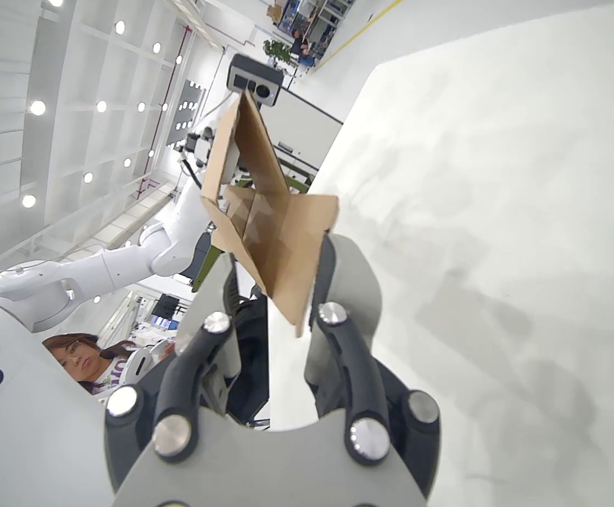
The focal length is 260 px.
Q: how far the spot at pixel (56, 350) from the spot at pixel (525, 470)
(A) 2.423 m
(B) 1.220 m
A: B
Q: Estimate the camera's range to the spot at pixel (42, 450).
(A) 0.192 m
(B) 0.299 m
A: B
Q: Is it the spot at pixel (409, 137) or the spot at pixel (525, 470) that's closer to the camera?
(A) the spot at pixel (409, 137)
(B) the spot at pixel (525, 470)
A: B
